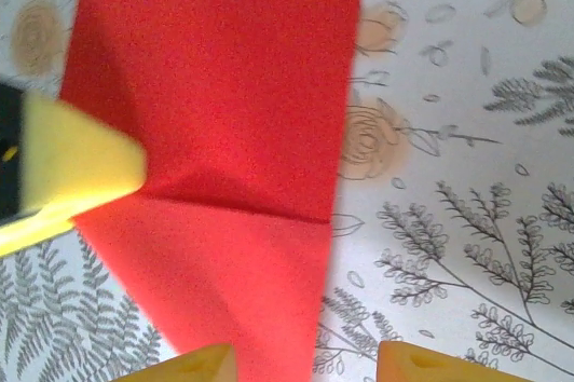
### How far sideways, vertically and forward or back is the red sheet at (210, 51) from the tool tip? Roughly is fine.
The hand-frame displacement from the fingertips to the red sheet at (210, 51) is 36 mm left, 56 mm up and 104 mm forward.

